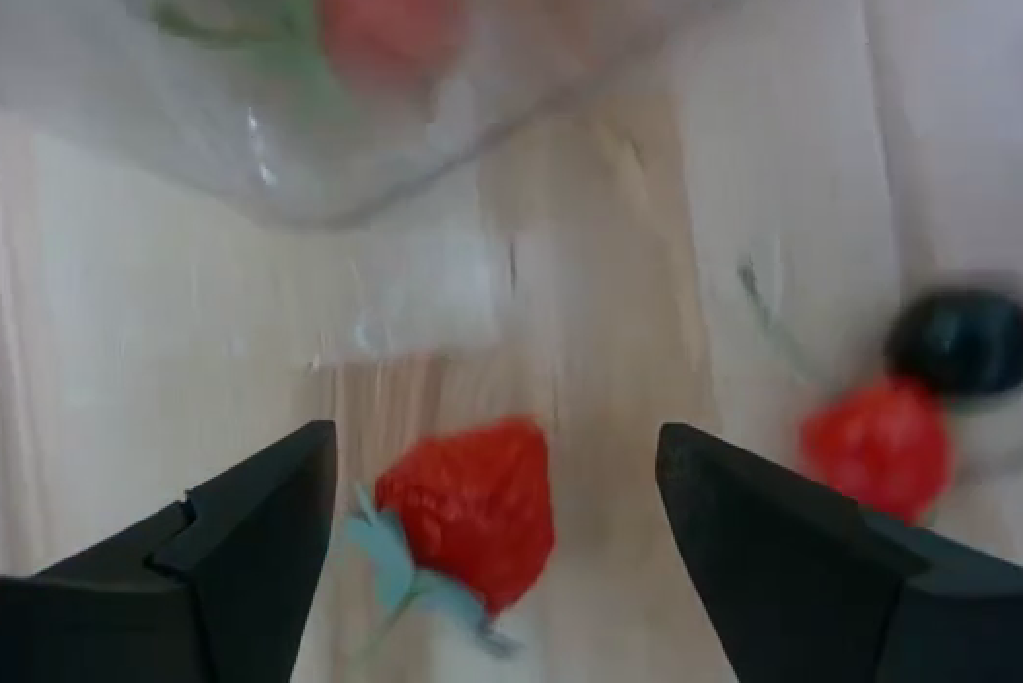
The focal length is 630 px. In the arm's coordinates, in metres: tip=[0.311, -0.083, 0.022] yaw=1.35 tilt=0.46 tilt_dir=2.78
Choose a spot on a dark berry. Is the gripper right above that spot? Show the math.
Dark berry: pixel (963, 343)
Where the gripper would land: (498, 447)
Offset right in the picture ≈ 0.085 m
Offset up in the picture ≈ 0.018 m
Picture right, in the arm's axes = (cos(yaw), sin(yaw)) = (cos(1.35), sin(1.35)) = (0.219, 0.976)
Picture up, in the arm's axes = (-sin(yaw), cos(yaw)) = (-0.976, 0.219)
Move = offset right · picture right + offset up · picture up = 0.085 · (0.219, 0.976) + 0.018 · (-0.976, 0.219) = (0.001, 0.087) m
Target = tip + move = (0.311, -0.083) + (0.001, 0.087) = (0.312, 0.004) m
Length of the move = √(0.001² + 0.087²) = 0.087 m
Lined up (within 0.02 m)? 0.087 ≥ 0.02, so no
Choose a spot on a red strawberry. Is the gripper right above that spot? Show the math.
Red strawberry: pixel (467, 518)
Where the gripper would land: (498, 447)
Offset right in the picture ≈ -0.006 m
Offset up in the picture ≈ -0.012 m
Picture right, in the arm's axes = (cos(yaw), sin(yaw)) = (cos(1.35), sin(1.35)) = (0.219, 0.976)
Picture up, in the arm's axes = (-sin(yaw), cos(yaw)) = (-0.976, 0.219)
Move = offset right · picture right + offset up · picture up = -0.006 · (0.219, 0.976) + (-0.012) · (-0.976, 0.219) = (0.010, -0.008) m
Target = tip + move = (0.311, -0.083) + (0.010, -0.008) = (0.321, -0.091) m
Length of the move = √(0.010² + (-0.008)²) = 0.013 m
Lined up (within 0.02 m)? 0.013 < 0.02, so yes
